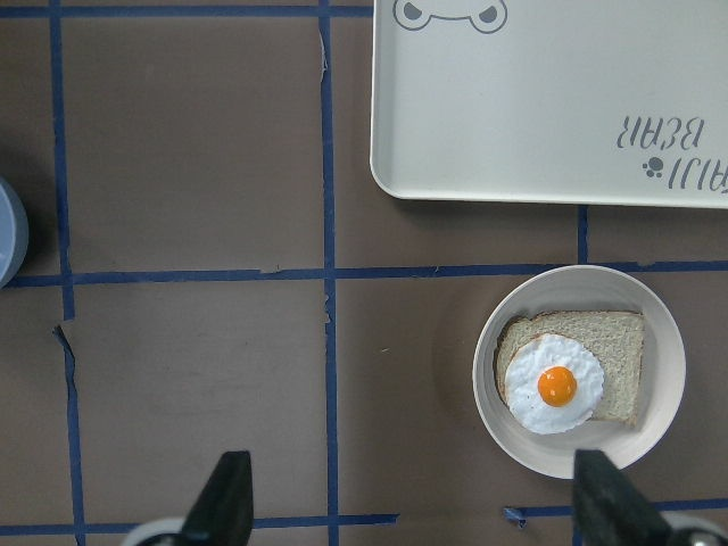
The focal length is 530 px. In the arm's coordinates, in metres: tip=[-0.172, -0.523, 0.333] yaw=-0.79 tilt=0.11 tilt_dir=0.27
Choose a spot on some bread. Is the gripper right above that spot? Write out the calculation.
Bread: at (612, 334)
Going straight down, the gripper lands at: (364, 329)
Gap right in the image ≈ 0.230 m
Gap up in the image ≈ -0.008 m
Image right, in the arm's axes = (cos(yaw), sin(yaw)) = (cos(-0.79), sin(-0.79)) = (0.704, -0.710)
Image up, in the arm's axes = (-sin(yaw), cos(yaw)) = (0.710, 0.704)
Move = gap right × image right + gap up × image up = 0.230 × (0.704, -0.710) + (-0.008) × (0.710, 0.704) = (0.156, -0.169) m
Target = tip + move = (-0.172, -0.523) + (0.156, -0.169) = (-0.016, -0.692) m
Length of the move = √(0.156² + (-0.169)²) = 0.230 m
Lined up (within 0.02 m)? 0.230 ≥ 0.02, so no
